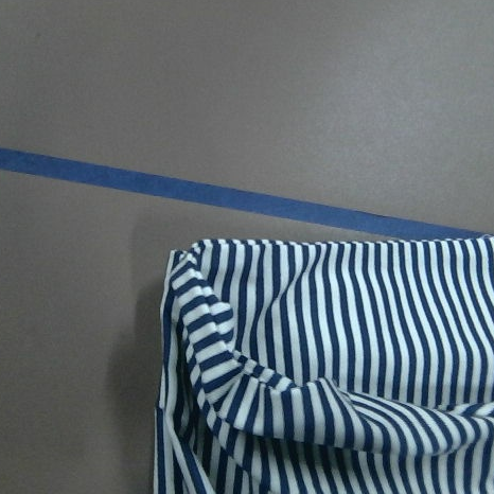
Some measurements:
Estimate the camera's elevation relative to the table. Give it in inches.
8.1 inches
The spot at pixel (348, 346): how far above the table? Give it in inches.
0.6 inches
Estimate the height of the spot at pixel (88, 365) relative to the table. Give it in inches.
0.0 inches
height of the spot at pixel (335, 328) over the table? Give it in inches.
0.6 inches
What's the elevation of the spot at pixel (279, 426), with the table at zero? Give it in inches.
1.2 inches
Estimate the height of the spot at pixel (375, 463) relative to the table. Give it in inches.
0.6 inches
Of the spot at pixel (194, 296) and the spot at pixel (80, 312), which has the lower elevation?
the spot at pixel (80, 312)
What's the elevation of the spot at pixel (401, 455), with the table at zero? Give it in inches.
0.9 inches
